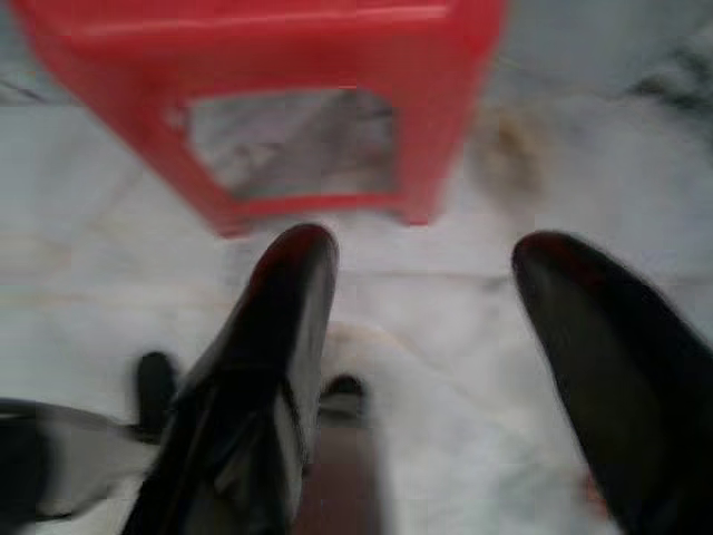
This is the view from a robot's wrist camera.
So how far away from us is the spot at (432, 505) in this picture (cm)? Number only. 64.5
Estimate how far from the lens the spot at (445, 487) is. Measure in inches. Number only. 25.5
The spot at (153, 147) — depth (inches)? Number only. 13.7
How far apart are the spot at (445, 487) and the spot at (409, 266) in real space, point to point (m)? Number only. 0.320
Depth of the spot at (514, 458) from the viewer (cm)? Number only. 64.9
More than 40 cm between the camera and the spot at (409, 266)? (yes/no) Yes.
